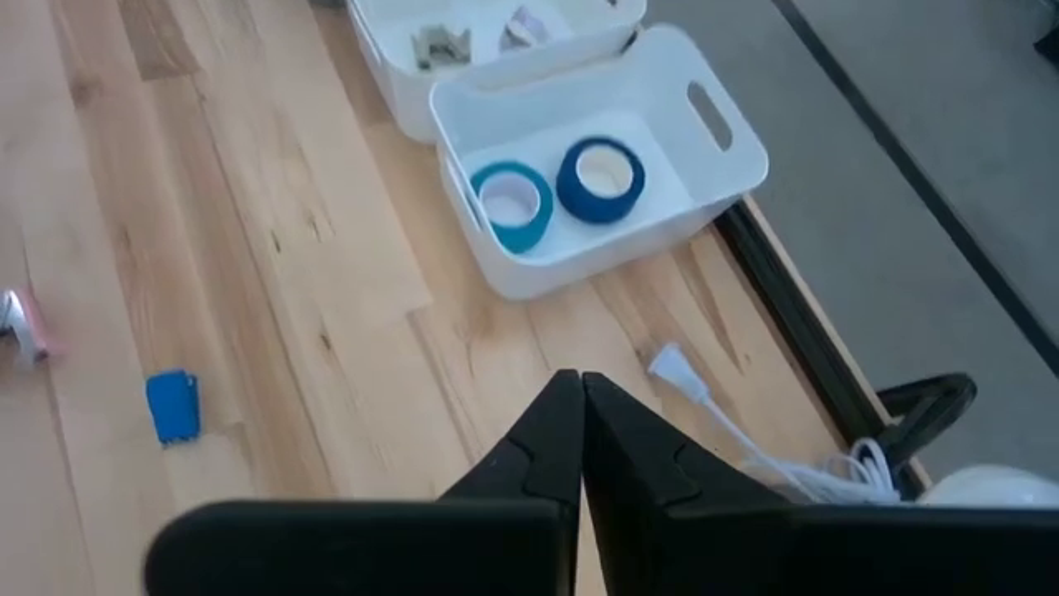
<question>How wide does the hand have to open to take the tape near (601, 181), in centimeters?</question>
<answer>6 cm</answer>
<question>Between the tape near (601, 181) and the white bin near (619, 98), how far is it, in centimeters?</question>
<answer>8 cm</answer>
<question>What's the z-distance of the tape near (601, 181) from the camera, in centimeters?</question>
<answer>39 cm</answer>
